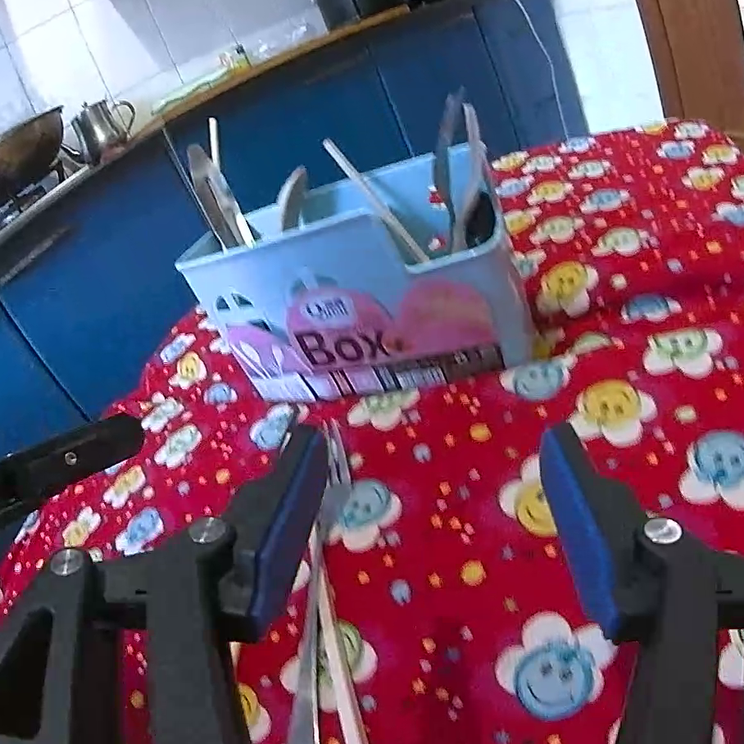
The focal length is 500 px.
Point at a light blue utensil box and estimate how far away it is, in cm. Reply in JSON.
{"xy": [322, 312], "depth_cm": 26.2}
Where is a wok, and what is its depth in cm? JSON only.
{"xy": [17, 157], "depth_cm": 65.8}
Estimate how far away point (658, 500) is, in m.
0.166
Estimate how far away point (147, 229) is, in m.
0.723
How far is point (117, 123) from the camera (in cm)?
96.9
